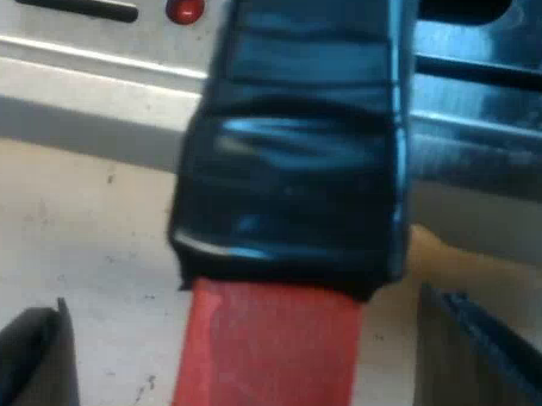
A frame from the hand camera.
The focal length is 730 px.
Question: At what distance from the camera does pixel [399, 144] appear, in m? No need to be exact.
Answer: Approximately 0.08 metres.

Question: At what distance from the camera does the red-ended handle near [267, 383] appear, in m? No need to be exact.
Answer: Roughly 0.08 metres.

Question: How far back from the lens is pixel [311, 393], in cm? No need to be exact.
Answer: Estimated at 8 centimetres.

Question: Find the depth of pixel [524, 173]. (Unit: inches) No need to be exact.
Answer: About 7 inches from the camera.

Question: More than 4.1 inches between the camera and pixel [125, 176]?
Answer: Yep

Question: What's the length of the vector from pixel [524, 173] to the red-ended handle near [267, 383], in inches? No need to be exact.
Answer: It comes to 5 inches.

